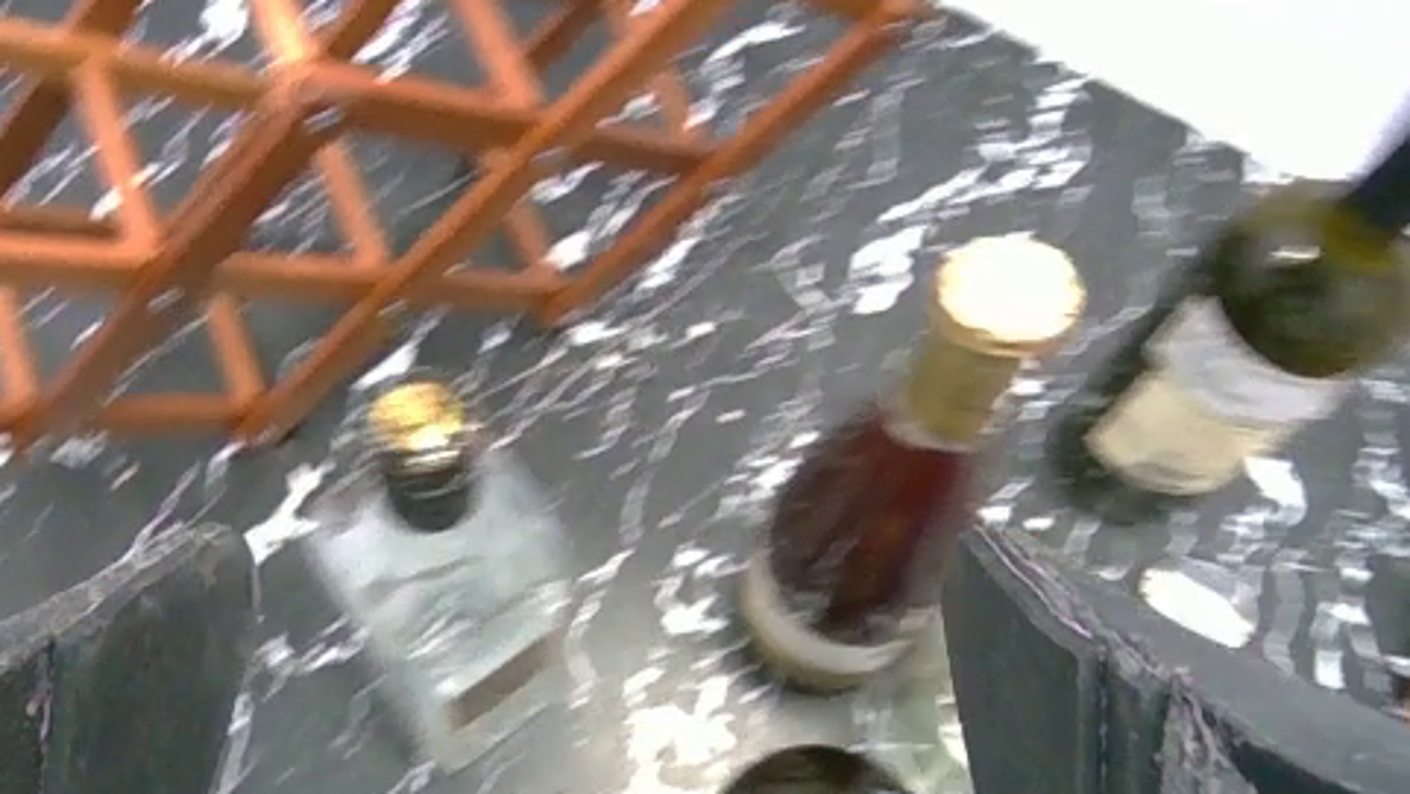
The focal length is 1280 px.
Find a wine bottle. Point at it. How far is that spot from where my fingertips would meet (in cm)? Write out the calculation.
Where the fingertips would meet: at (600, 556), depth ≈ 14.9 cm
Wine bottle: at (1300, 297), depth ≈ 43.3 cm
Forward = object depth − fingertip depth = 43.3 − 14.9 = 28.4 cm
Right of the fingertips ≈ 22.4 cm
Down from the fingertips ≈ -5.5 cm
Total distance = √(forward² + right² + down²) = √(28.4² + 22.4² + (-5.5)²) = 36.6 cm
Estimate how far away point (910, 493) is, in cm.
37.9
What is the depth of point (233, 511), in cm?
60.1
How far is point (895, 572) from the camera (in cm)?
42.6
